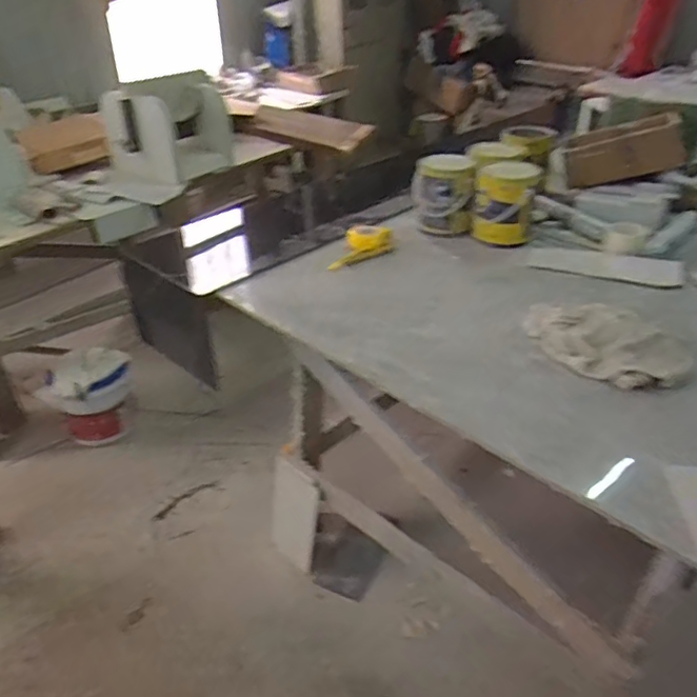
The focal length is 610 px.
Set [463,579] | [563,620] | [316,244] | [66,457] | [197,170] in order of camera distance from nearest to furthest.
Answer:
[563,620] → [463,579] → [316,244] → [66,457] → [197,170]

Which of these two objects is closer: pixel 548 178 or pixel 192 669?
pixel 192 669

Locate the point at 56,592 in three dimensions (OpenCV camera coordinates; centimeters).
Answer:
(-82.3, 68.6, 172.0)

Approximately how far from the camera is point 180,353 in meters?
1.498

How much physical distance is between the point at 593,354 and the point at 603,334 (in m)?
0.058

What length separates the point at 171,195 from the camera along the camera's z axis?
2315 millimetres

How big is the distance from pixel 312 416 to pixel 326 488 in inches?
7.61

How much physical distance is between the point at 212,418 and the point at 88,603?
2.658 feet

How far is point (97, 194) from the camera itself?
7.179 ft

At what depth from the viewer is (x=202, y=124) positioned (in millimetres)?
2540

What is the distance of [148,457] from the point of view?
217.2 cm

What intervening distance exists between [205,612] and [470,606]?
730 millimetres

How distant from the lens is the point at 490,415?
96.9 centimetres

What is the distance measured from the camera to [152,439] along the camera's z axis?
2.229 m

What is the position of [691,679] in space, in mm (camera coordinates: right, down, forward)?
(873, 843, 1555)

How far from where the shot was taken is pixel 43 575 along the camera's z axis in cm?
177.6

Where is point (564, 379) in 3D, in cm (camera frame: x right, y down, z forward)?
(36.7, 5.3, 103.5)

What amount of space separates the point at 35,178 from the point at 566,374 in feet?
6.885

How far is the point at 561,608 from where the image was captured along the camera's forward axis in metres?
1.197

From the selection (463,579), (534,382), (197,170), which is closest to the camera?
(534,382)

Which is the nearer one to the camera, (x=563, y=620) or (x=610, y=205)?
(x=563, y=620)

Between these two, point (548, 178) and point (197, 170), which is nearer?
point (548, 178)

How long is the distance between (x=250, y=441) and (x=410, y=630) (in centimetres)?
91.6
